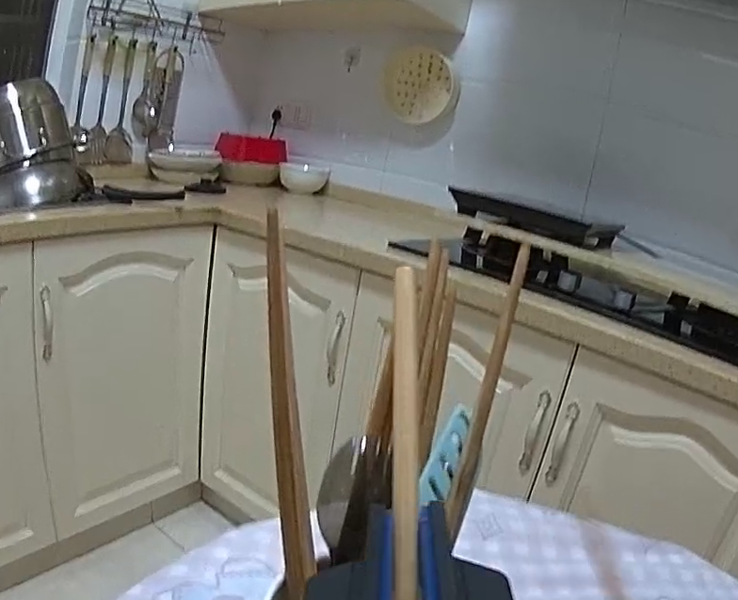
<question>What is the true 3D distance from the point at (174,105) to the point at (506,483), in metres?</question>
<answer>1.459</answer>
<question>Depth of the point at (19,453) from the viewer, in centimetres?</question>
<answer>96.4</answer>
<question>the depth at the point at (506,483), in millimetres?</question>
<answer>907</answer>
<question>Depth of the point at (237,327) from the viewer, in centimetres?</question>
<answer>124.9</answer>
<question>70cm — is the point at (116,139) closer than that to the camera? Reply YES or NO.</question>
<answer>NO.</answer>
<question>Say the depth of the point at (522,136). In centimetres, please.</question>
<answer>140.4</answer>
